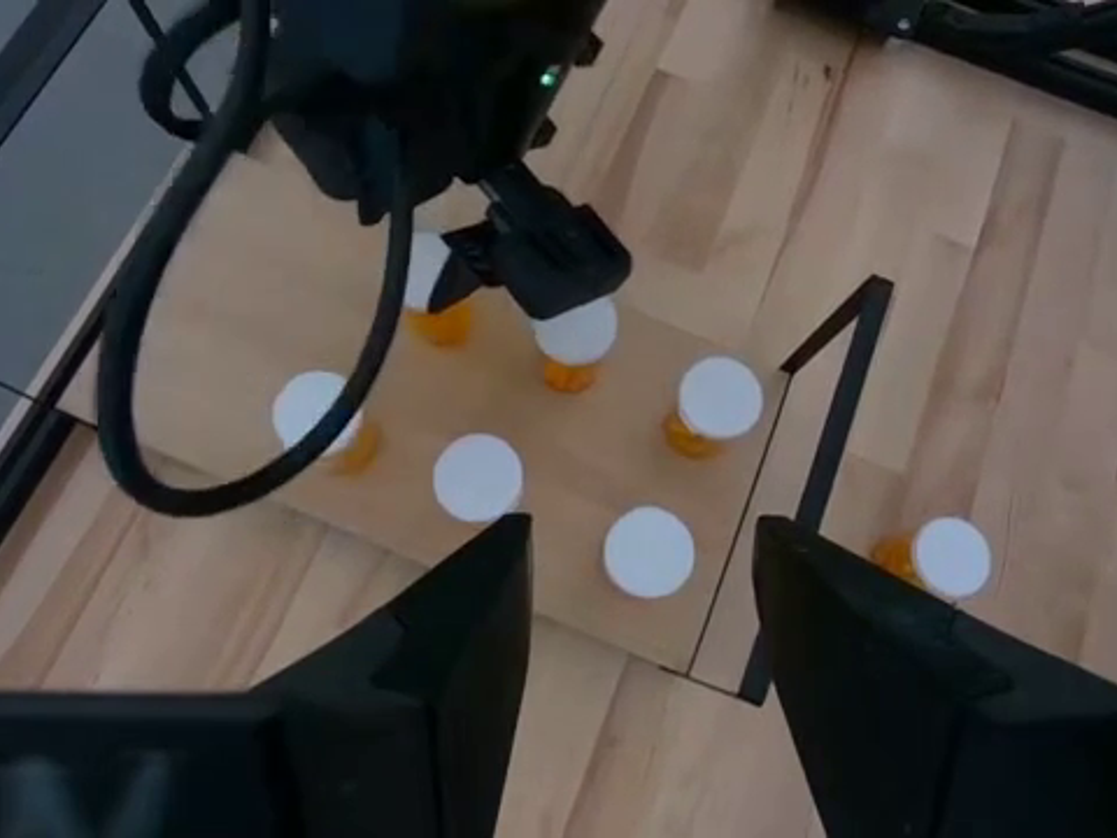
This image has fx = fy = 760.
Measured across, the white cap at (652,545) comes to 4 cm.
